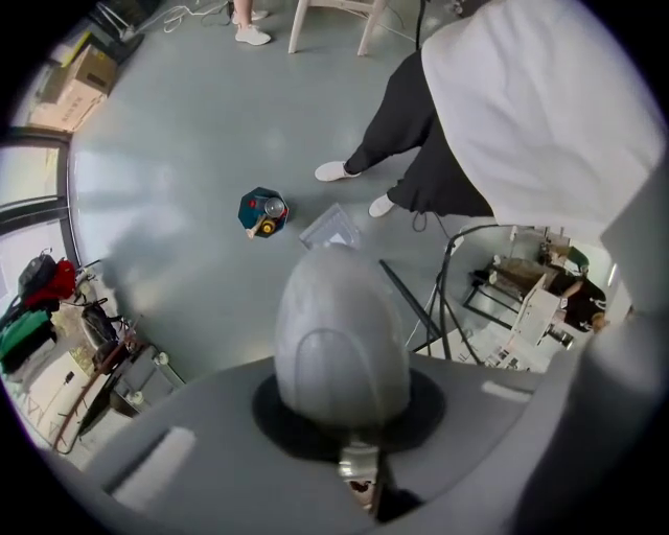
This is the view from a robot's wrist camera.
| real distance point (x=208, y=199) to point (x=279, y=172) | 456 mm |
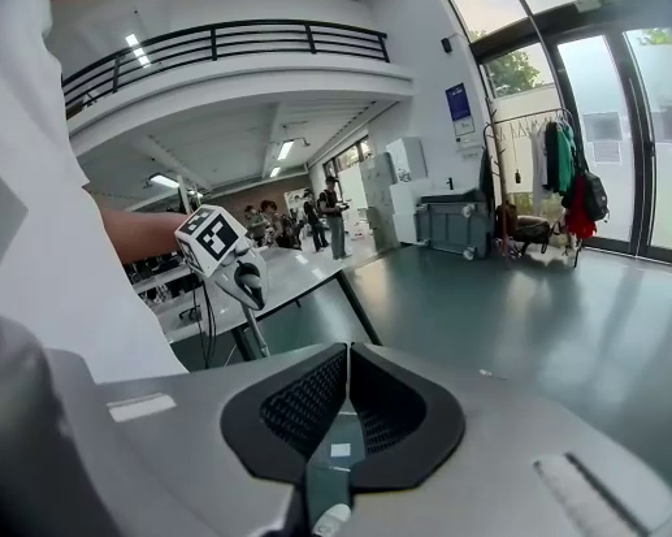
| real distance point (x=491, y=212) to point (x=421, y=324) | 1616 mm |
